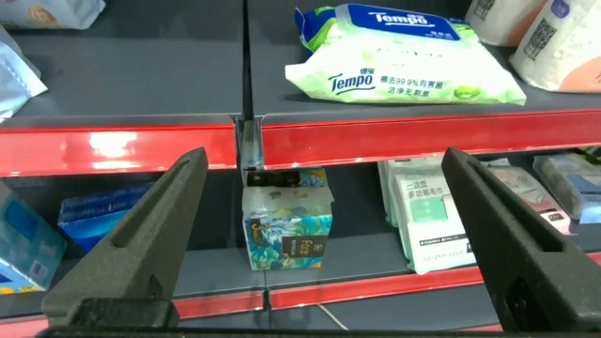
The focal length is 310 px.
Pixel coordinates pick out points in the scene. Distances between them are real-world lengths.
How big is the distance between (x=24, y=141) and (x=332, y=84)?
25.0 cm

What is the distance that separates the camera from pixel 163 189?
9.7 centimetres

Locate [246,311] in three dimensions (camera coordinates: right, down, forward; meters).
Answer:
(-0.102, 0.270, 0.595)

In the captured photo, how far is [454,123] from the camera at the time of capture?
0.963 feet

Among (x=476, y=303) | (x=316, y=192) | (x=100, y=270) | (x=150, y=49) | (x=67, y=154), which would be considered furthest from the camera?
(x=476, y=303)

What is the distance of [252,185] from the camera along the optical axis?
47.7 centimetres

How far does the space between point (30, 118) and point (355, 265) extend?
0.546 meters

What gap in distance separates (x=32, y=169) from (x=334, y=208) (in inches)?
21.44

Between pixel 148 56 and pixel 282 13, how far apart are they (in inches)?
7.30

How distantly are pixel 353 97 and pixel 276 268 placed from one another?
1.364 feet

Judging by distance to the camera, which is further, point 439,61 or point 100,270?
point 439,61

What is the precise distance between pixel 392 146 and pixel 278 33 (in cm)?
20.1

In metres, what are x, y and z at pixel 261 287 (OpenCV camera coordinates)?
(-0.072, 0.221, 0.584)

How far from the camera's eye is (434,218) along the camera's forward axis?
61.0 centimetres

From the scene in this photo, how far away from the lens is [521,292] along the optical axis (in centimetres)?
7.8

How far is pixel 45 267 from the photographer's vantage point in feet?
1.801

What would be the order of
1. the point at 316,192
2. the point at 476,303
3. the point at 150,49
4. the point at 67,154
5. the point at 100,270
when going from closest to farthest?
1. the point at 100,270
2. the point at 67,154
3. the point at 150,49
4. the point at 316,192
5. the point at 476,303

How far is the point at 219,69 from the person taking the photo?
31.1 centimetres

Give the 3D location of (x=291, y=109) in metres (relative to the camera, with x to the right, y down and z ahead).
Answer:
(-0.007, -0.054, 0.277)

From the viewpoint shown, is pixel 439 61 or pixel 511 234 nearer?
pixel 511 234

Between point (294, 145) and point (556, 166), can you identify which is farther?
point (556, 166)

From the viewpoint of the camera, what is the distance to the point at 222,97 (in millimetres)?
279

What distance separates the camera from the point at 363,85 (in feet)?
0.898
